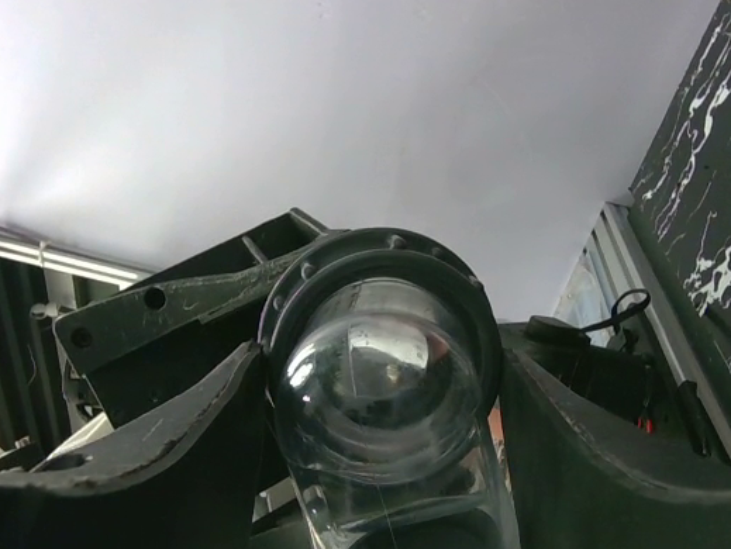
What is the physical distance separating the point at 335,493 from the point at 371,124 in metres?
0.624

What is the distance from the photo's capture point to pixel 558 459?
0.081 m

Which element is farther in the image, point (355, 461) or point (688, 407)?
point (688, 407)

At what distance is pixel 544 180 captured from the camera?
0.703 m

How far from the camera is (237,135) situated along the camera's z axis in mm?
745

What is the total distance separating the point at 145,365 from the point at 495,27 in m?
0.559

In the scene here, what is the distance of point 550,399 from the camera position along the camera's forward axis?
9.7 cm

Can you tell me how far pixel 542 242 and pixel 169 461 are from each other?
0.736 metres

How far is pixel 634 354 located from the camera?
0.503 m

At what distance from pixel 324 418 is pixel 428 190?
0.639 metres

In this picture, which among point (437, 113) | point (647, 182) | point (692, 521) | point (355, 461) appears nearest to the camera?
point (692, 521)

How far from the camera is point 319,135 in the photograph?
724mm

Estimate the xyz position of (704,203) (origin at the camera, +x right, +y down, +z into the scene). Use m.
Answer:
(0.296, -0.062, 0.463)

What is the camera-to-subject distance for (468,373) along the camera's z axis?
12.7cm

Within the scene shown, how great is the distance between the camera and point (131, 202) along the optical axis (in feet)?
2.733

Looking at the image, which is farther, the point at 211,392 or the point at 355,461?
the point at 355,461

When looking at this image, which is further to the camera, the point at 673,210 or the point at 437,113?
the point at 437,113

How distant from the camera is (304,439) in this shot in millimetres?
127

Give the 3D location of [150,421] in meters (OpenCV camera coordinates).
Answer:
(-0.035, 0.024, 0.091)

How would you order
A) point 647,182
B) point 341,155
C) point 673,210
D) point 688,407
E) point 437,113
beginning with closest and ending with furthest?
point 688,407
point 673,210
point 647,182
point 437,113
point 341,155

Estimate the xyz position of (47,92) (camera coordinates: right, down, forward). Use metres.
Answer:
(-0.425, -0.244, 0.757)

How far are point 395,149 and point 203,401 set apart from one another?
647 mm

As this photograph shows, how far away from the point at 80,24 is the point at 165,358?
652 mm
